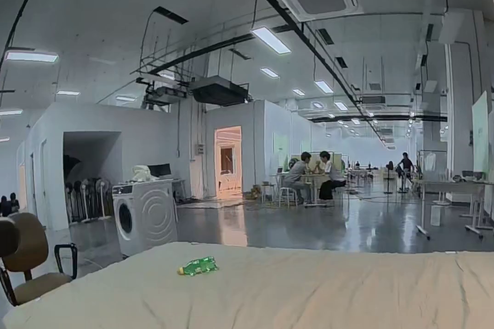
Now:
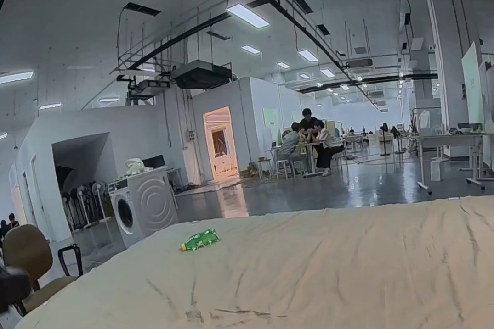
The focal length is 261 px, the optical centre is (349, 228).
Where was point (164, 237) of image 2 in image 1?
[162, 255]
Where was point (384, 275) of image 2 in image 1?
out of view
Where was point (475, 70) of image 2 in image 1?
[484, 118]
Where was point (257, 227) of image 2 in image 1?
[255, 260]
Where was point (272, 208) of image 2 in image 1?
[271, 235]
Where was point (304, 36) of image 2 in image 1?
[322, 67]
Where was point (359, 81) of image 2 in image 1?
[370, 117]
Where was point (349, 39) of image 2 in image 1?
[365, 74]
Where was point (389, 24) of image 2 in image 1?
[406, 64]
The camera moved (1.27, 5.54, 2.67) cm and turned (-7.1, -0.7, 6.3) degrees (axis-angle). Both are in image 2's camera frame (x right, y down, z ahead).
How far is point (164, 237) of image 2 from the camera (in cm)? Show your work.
Match in image 1: (162, 255)
Lens distortion: too large to triangulate
Depth ≈ 114.9 cm
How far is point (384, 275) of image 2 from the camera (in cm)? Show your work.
Match in image 1: out of view, so can't triangulate
Depth ≈ 61.5 cm
